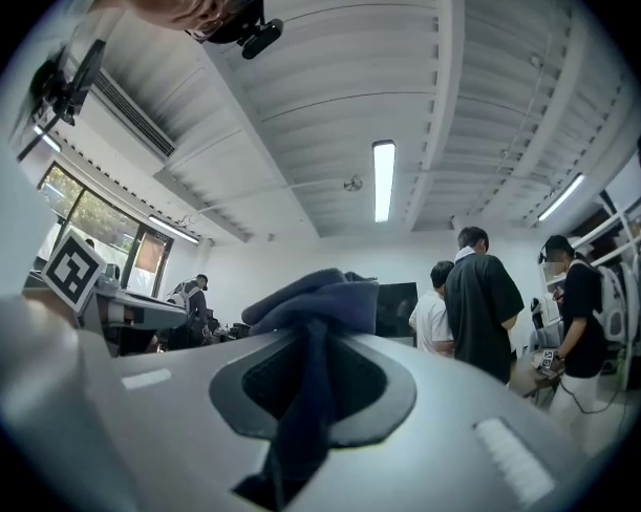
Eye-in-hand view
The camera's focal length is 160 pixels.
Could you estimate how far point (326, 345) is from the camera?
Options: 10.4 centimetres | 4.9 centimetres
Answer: 10.4 centimetres
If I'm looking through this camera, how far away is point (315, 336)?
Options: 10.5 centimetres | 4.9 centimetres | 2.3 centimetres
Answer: 10.5 centimetres
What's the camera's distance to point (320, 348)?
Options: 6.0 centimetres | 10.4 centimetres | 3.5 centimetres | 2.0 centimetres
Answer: 10.4 centimetres
